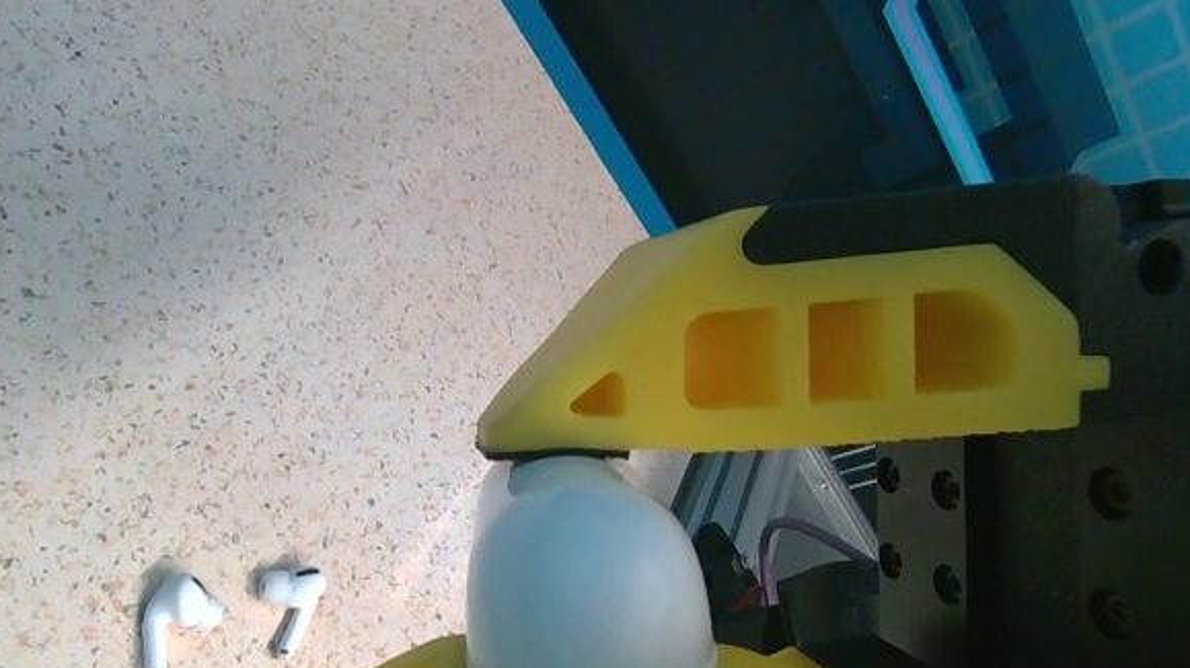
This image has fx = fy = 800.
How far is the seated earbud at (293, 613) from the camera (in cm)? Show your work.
Actual span ≈ 2.8 cm
Endpoints: (290, 571), (296, 648)
Span in the image = √((296 − 290)² + (648 − 571)²) = 77 px
Depth = focal length × actual span ÷ span in the image = 800 × 2.8 ÷ 77 = 29.1 cm
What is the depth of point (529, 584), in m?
0.068
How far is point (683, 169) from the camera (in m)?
0.632
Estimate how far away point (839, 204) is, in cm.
8.1
